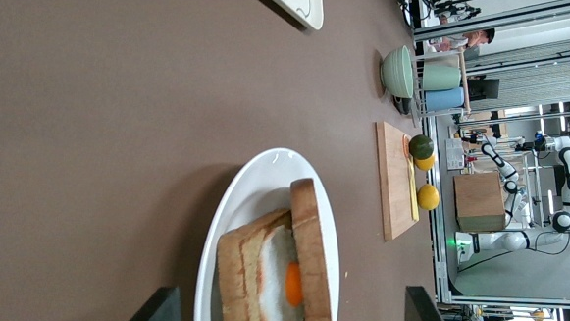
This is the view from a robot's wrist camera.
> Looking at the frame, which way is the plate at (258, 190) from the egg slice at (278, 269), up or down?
up
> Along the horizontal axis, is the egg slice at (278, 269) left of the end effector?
Yes
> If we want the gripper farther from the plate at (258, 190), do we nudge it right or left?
right
